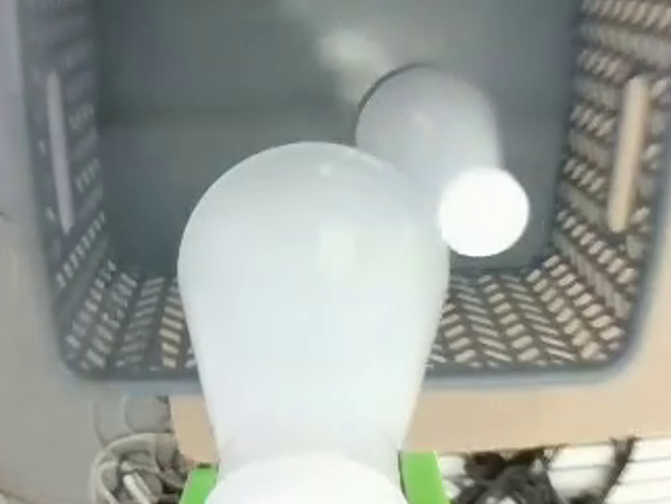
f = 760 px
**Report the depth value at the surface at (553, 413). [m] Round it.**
0.55 m.

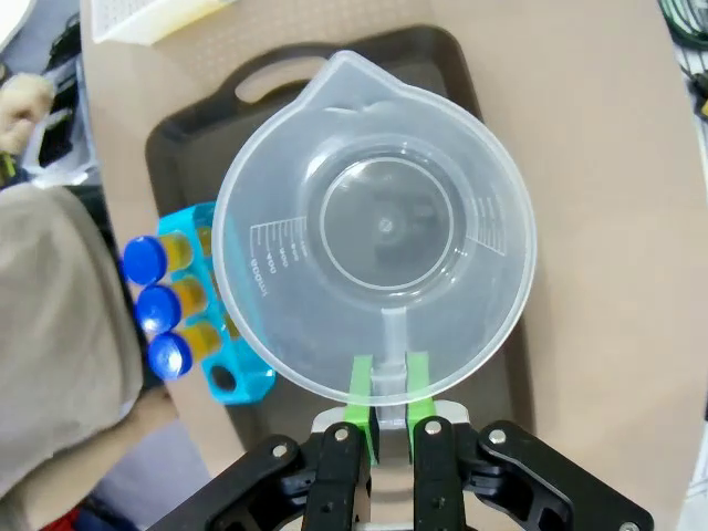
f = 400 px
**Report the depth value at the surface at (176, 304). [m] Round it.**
0.26 m.

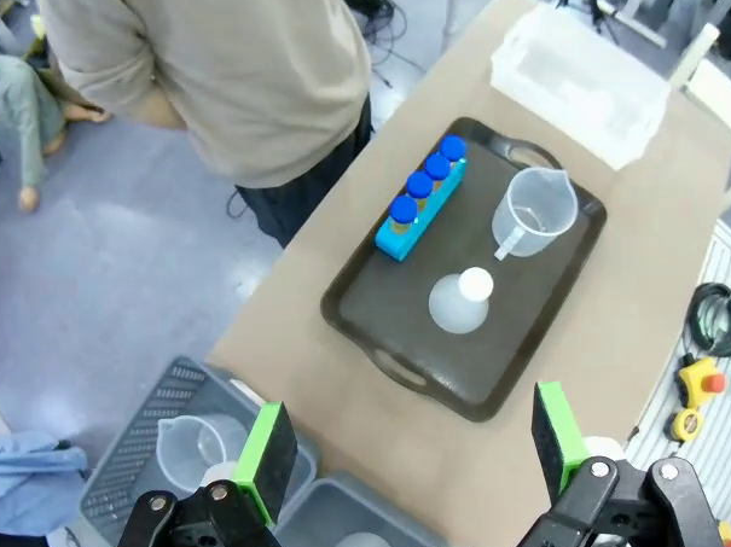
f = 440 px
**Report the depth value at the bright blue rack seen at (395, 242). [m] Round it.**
0.58 m.

